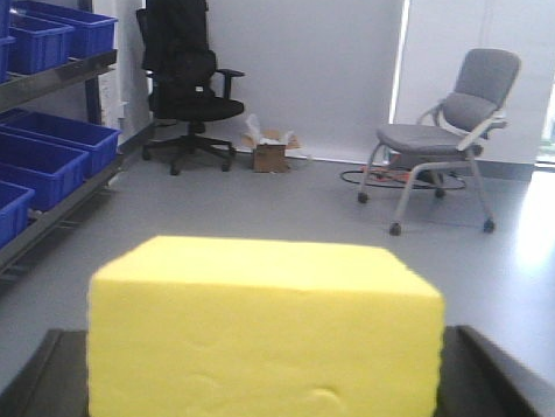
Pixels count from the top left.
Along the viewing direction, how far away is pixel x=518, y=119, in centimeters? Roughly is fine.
In this image, the depth of pixel x=518, y=119 is roughly 367 cm.
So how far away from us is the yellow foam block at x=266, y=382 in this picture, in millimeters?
The yellow foam block at x=266, y=382 appears at a camera distance of 83 mm.
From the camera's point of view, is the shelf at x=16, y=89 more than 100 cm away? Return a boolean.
true
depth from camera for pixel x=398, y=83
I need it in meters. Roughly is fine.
The estimated depth of pixel x=398, y=83 from the camera is 3.71 m.
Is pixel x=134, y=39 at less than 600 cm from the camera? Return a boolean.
true
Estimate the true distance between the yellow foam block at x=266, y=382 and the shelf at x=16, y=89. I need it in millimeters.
Going straight from the yellow foam block at x=266, y=382 to the shelf at x=16, y=89 covers 2148 mm.
